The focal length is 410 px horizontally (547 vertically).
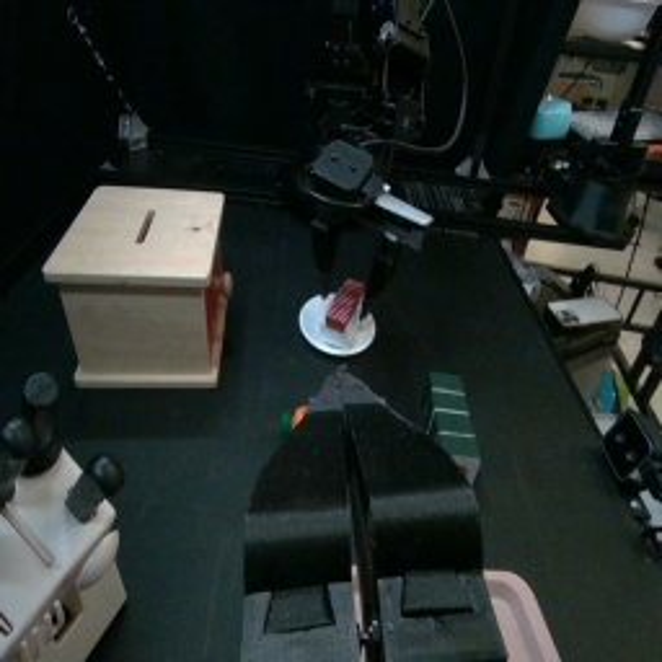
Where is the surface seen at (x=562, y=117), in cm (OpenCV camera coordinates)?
(52.2, -36.9, 91.1)

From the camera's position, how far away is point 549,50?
2.719 feet

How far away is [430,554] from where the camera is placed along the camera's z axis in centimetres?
6.1

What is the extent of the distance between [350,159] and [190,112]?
0.688 m

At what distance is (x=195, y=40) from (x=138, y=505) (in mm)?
770

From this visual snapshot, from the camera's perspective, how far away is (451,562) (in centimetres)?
6.1

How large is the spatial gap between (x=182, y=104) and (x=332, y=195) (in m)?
0.701

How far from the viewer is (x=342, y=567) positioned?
61mm

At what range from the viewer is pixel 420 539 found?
61 mm

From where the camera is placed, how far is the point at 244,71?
0.892m

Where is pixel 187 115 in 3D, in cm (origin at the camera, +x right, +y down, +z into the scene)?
(-33.7, -38.2, 93.7)

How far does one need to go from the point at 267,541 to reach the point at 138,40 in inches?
40.34

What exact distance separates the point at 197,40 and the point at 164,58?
8.3 cm

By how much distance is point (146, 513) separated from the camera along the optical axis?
15.35 inches

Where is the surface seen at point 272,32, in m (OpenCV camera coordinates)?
(-0.127, -0.484, 0.860)

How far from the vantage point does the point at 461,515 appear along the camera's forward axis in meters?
0.061

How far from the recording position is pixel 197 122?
0.946m
